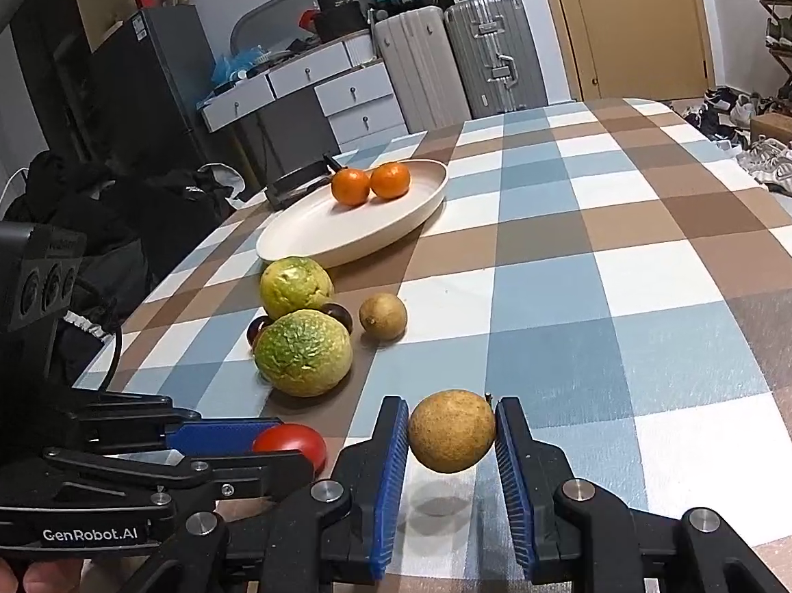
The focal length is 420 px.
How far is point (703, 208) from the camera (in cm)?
28.0
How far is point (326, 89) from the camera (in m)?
1.853
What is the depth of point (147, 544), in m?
0.081
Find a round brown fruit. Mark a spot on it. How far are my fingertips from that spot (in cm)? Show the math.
Where the fingertips would meet: pixel (453, 424), depth ~ 12.9 cm
Round brown fruit: pixel (452, 430), depth ~ 11.5 cm
Ahead = object depth - fingertip depth = 11.5 - 12.9 = -1.4 cm
Right of the fingertips ~ 0.0 cm
Down from the fingertips ~ -0.2 cm
Straight-line distance = sqrt(ahead**2 + right**2 + down**2) = sqrt((-1.4)**2 + 0.0**2 + (-0.2)**2) = 1.4 cm
